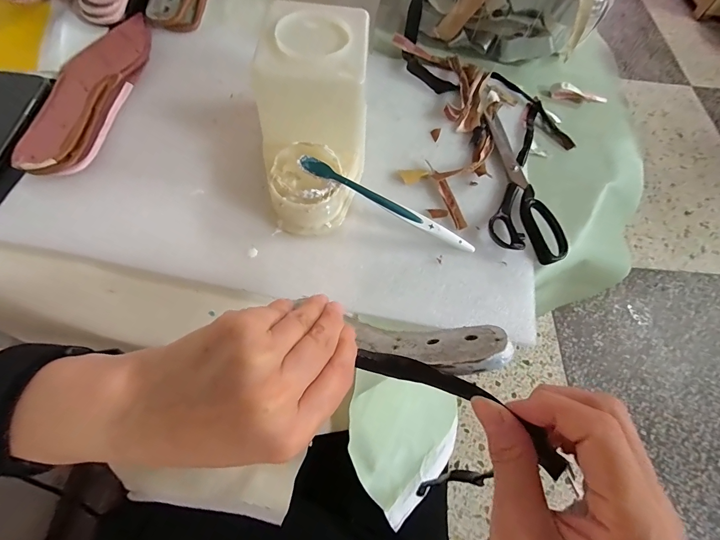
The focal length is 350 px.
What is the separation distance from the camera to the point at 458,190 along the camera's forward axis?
39.5cm

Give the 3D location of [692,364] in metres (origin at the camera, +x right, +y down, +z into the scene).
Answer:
(1.020, 0.290, 1.084)

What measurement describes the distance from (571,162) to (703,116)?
6.009 feet

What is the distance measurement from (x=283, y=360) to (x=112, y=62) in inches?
18.01

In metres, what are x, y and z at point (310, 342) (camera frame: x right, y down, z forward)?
(-0.024, 0.036, 0.173)

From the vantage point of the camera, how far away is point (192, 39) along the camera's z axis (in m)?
0.47

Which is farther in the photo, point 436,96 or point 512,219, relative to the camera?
point 436,96

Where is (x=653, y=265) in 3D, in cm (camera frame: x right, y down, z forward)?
(103.7, -1.7, 125.0)

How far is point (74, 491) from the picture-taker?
0.78m

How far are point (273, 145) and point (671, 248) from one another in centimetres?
153.3

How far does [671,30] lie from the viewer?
197.6 cm

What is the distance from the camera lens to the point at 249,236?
1.155ft

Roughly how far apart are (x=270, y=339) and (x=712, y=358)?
4.909ft

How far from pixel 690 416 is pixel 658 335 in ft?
0.78

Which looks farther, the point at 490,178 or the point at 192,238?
the point at 490,178

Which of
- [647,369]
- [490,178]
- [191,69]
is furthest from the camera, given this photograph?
[647,369]

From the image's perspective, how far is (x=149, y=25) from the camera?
46.2cm

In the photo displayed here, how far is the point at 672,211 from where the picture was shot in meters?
1.36

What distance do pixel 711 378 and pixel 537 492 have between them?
4.502ft

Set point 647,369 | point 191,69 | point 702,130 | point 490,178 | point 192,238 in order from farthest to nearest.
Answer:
1. point 702,130
2. point 647,369
3. point 191,69
4. point 490,178
5. point 192,238

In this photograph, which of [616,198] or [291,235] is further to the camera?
[616,198]

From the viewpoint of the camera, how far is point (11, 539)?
0.66 metres

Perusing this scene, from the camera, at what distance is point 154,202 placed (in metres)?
0.36
